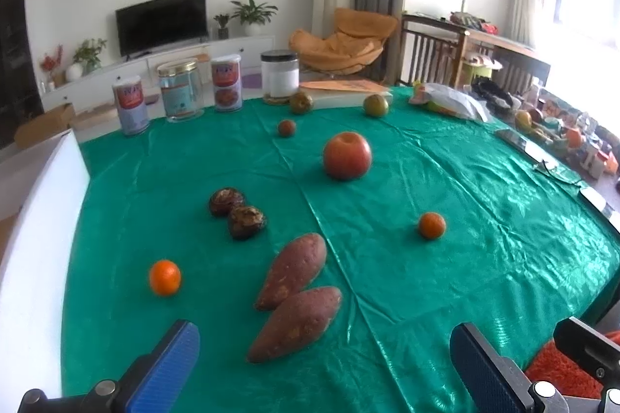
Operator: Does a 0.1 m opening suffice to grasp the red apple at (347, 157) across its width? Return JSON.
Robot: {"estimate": true}
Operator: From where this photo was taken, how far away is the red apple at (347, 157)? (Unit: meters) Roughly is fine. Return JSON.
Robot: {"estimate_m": 0.38}
